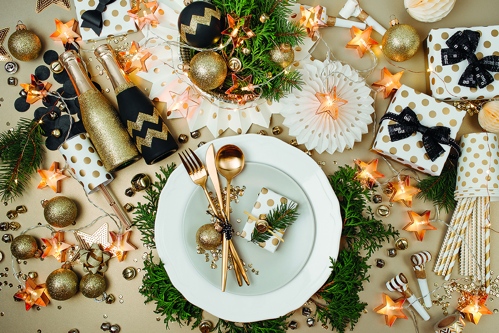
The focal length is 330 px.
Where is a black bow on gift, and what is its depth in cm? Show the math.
Location: (427, 132)
Edge pixels: (383, 115), (460, 152)
Apparent size = sqrt((460 - 383)**2 + (152 - 115)**2) = 85 px
Physical size ~ 12.2 cm
Depth = focal length * physical size / apparent size = 330 * 12.2 / 85 = 47.4 cm
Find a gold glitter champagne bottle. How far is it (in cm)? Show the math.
Location: (100, 118)
Edge pixels: (65, 52), (124, 165)
Apparent size = sqrt((124 - 65)**2 + (165 - 52)**2) = 127 px
Physical size ~ 18.7 cm
Depth = focal length * physical size / apparent size = 330 * 18.7 / 127 = 48.6 cm
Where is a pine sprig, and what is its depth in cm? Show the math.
Location: (440, 188)
Edge pixels: (433, 205), (451, 162)
Apparent size = sqrt((451 - 433)**2 + (205 - 162)**2) = 47 px
Physical size ~ 7.1 cm
Depth = focal length * physical size / apparent size = 330 * 7.1 / 47 = 49.9 cm
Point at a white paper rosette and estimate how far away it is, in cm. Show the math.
Location: (323, 122)
Edge pixels: (308, 149), (349, 66)
Apparent size = sqrt((349 - 308)**2 + (149 - 66)**2) = 93 px
Physical size ~ 13.3 cm
Depth = focal length * physical size / apparent size = 330 * 13.3 / 93 = 47.2 cm
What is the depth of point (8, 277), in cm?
53.1
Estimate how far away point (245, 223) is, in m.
0.48
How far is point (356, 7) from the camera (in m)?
0.51
